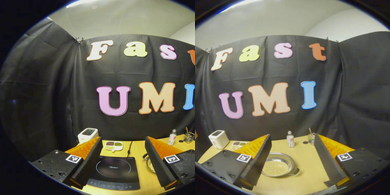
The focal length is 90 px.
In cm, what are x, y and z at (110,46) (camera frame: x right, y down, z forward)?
(9.2, -59.2, 74.7)

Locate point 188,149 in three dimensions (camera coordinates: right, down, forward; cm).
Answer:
(67.9, 50.7, 26.6)

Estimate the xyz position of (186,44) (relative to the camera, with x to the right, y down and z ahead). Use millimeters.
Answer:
(931, -755, 397)

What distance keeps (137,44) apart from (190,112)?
3.088 ft

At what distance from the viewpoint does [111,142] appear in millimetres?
693

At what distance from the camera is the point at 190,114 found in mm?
440

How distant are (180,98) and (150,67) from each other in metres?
0.429

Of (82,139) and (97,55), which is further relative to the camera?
(97,55)

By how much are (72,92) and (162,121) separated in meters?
0.923

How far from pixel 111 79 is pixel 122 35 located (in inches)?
23.76

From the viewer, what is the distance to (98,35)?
0.824m

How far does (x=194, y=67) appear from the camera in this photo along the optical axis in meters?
0.400

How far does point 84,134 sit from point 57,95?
44.7 cm

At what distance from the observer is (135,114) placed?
2.178 feet

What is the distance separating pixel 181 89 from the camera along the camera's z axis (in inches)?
19.28

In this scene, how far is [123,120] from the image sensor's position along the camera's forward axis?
704 mm

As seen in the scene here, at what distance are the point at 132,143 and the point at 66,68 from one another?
1.051 meters

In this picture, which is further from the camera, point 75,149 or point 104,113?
point 104,113

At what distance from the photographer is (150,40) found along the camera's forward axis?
588 millimetres

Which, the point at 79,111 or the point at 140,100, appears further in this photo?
the point at 79,111

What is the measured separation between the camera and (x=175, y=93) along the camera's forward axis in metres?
0.517
